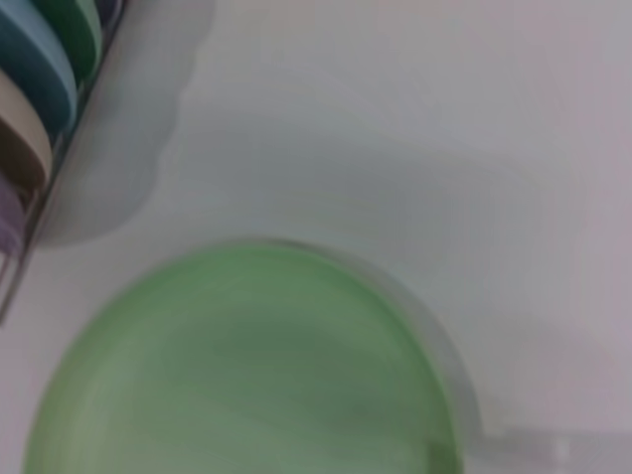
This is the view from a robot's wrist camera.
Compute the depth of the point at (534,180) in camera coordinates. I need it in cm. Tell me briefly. The distance from the camera to the point at (534,180) is 27.4 centimeters.
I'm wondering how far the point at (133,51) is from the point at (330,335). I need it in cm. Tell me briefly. The 3D distance between the point at (330,335) and the point at (133,51) comes to 20.3 centimeters.
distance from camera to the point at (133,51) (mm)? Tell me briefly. Relative to the camera, the point at (133,51) sits at a depth of 350 millimeters.
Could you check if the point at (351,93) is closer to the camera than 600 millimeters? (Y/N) Y.
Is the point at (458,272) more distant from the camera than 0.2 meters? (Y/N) Y.
